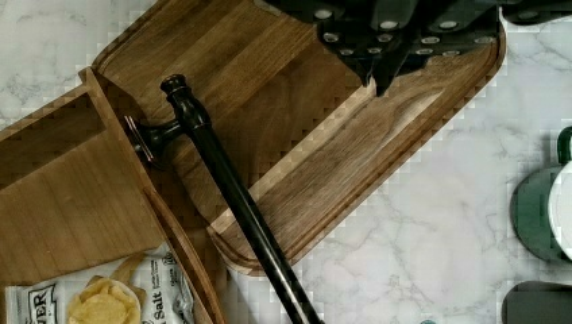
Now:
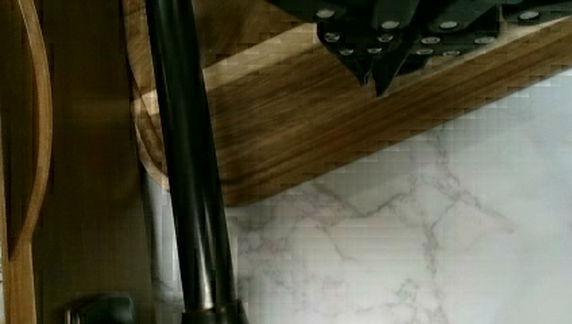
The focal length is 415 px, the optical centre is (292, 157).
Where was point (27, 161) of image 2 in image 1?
[204, 291]
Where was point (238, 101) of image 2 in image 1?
[267, 209]
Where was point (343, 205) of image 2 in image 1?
[344, 246]
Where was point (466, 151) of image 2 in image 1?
[398, 195]
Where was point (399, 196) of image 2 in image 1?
[372, 230]
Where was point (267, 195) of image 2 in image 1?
[301, 255]
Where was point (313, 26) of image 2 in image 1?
[295, 152]
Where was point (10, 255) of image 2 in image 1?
out of view
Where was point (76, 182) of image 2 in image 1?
[220, 291]
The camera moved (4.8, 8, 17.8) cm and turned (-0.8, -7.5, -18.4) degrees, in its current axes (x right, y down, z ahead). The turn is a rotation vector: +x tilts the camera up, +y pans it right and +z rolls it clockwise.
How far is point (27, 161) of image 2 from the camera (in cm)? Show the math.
In image 1: (204, 291)
Lens distortion: small
Without the rotation = (204, 291) rotated by (0.8, 7.5, 18.4) degrees = (223, 256)
Disparity in x = 223 - 27 = 196 px
Pixels from centre = 223 - 292 = -69 px
Depth = (focal length * move right - pixels from centre * move ahead) / disparity = (415 * 4.8 - (-69) * 17.8) / 196 = (1992 - (-1228.2)) / 196 = 3220.2 / 196 = 16.4 cm
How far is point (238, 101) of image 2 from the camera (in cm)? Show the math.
In image 1: (267, 209)
Lens distortion: small
Without the rotation = (267, 209) rotated by (0.8, 7.5, 18.4) degrees = (306, 201)
Disparity in y = 201 - 101 = 100 px
Pixels from centre = 201 - 157 = 44 px
Depth = (focal length * move down - pixels from centre * move ahead) / disparity = (415 * 8 - 44 * 17.8) / 100 = (3320 - 783.2) / 100 = 2536.8 / 100 = 25.4 cm
